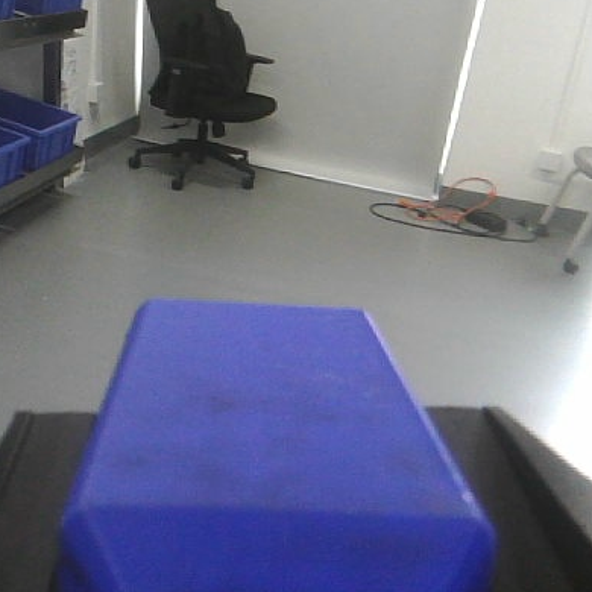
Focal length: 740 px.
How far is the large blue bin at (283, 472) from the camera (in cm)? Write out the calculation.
Physical size ≈ 3.8 cm
Edges: (78, 472), (459, 472)
Size in pixels = 459 - 78 = 381 px
Distance = focal length * physical size / size in pixels = 740 * 3.8 / 381 = 7.4 cm
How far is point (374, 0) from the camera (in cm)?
356.8
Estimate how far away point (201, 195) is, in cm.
343.4
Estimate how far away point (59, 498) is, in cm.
8.2
